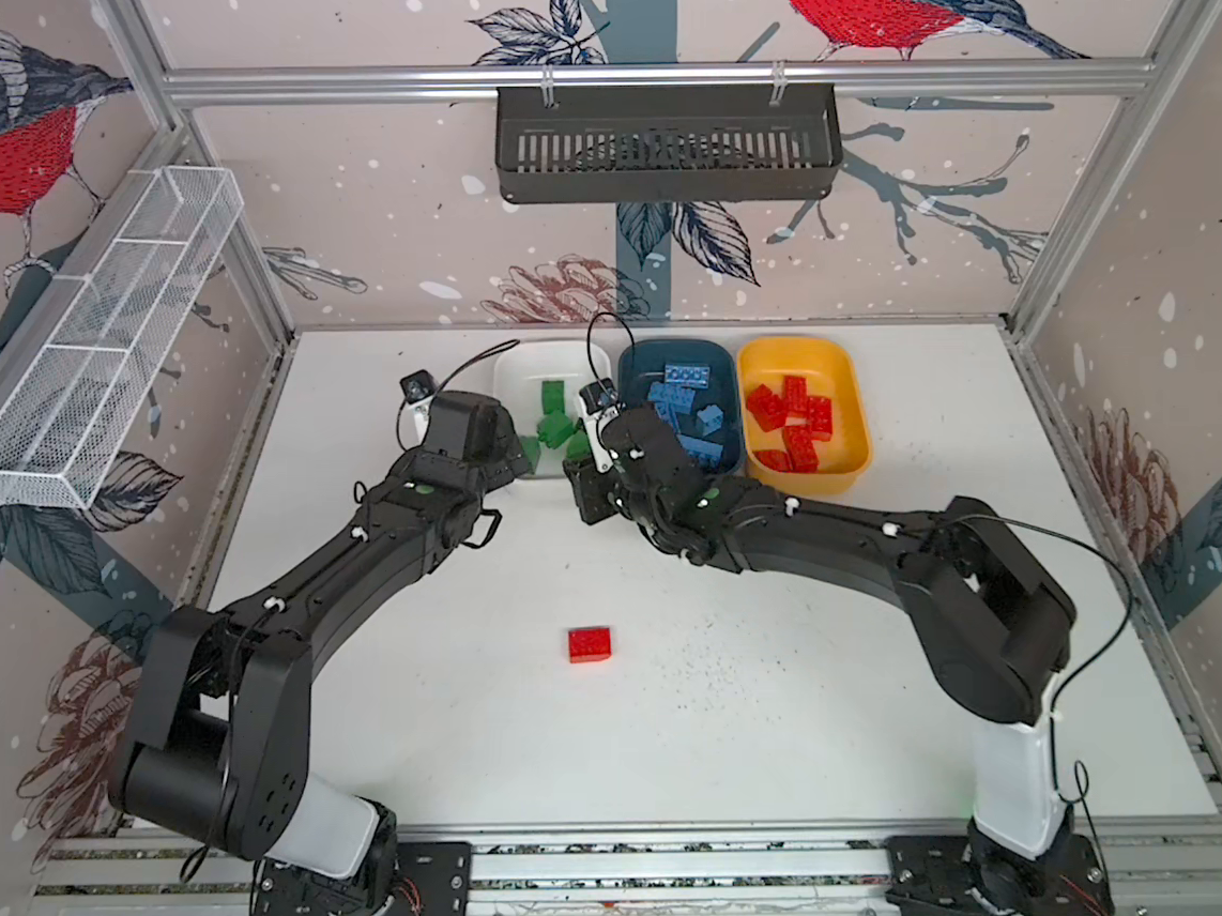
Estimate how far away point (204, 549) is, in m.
1.046
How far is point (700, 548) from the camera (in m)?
0.682
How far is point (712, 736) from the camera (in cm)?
84.1
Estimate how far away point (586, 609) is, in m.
0.937
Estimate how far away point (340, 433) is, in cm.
111.4
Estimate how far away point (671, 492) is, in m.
0.721
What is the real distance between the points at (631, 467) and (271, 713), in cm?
36.8
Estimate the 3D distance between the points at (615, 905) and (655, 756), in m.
0.143
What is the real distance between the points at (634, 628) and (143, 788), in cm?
55.2
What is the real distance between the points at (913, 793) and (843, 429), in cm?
46.2
